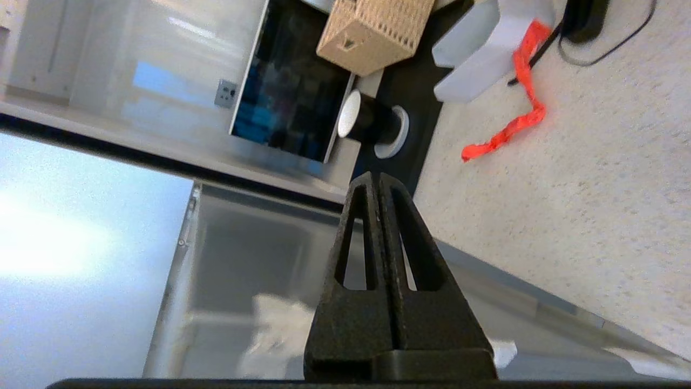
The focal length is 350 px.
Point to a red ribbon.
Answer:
(512, 123)

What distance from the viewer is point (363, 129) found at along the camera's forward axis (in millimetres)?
705

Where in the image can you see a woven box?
(372, 26)
